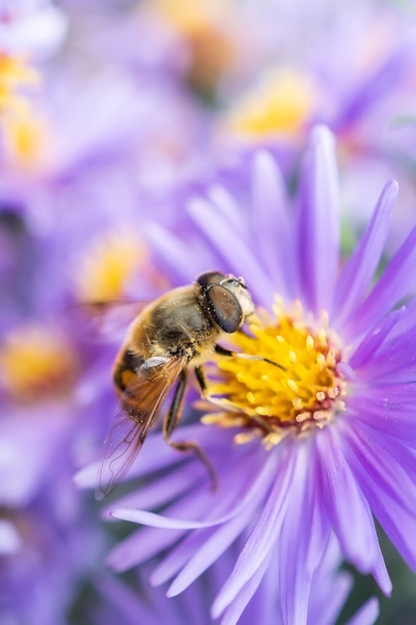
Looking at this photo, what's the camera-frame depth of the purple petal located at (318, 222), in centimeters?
That's 8.7 centimeters.
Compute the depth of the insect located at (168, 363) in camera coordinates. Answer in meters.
About 0.084 meters.
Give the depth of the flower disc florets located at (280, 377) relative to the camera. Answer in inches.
That's 3.4 inches.
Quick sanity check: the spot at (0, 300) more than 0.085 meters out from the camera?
yes
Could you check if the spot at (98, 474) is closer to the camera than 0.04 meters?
no
